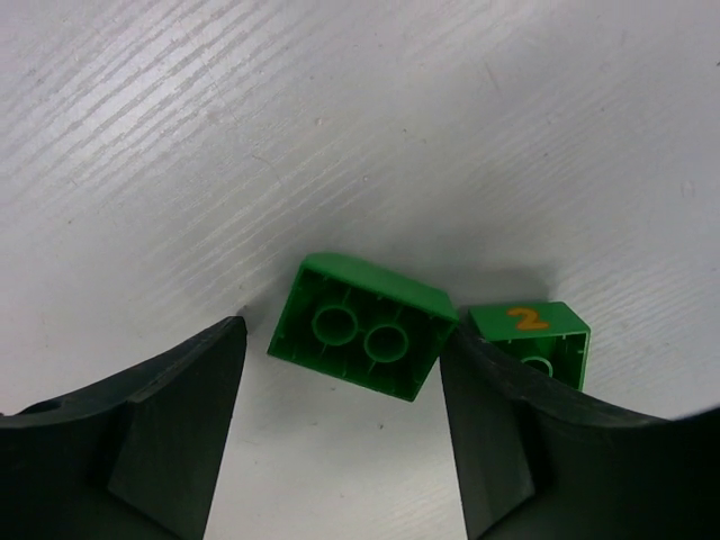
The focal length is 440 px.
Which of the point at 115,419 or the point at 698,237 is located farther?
the point at 698,237

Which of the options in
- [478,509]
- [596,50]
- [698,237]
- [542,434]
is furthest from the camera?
[698,237]

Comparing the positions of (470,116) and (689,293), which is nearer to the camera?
(470,116)

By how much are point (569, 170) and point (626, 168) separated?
1.7cm

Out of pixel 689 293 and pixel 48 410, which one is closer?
pixel 48 410

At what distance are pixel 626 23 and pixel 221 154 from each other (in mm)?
116

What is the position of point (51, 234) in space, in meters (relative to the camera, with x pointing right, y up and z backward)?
(-0.095, 0.013, -0.136)

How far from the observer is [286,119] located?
124mm

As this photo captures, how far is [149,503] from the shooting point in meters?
0.082

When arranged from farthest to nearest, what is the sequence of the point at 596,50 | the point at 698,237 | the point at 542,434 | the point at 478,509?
1. the point at 698,237
2. the point at 596,50
3. the point at 478,509
4. the point at 542,434

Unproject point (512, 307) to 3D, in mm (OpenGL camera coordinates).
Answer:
(51, -10, -144)

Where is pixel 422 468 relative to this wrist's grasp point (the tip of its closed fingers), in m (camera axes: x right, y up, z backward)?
(0.032, -0.060, -0.026)

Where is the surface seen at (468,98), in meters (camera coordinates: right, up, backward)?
(0.032, 0.050, -0.123)

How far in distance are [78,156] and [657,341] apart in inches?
7.81

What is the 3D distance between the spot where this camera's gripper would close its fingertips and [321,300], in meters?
0.023

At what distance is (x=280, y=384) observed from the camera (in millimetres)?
159

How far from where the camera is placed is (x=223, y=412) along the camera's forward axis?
12.5 centimetres

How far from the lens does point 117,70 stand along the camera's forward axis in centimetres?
11.9

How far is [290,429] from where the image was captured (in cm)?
16.6

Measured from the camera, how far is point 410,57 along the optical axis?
0.389ft

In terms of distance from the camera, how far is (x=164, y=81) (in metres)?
0.120

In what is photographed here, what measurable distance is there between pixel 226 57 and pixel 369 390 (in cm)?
11.6

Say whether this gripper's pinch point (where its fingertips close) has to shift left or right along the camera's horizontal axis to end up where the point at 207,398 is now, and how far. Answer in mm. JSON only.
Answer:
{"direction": "left", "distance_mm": 32}

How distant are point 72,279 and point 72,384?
42 mm

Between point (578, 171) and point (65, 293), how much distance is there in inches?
6.58

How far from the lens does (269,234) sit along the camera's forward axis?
137 millimetres

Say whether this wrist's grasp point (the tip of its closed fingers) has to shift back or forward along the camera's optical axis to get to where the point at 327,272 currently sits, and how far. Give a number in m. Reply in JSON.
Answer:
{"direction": "back", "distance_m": 0.025}
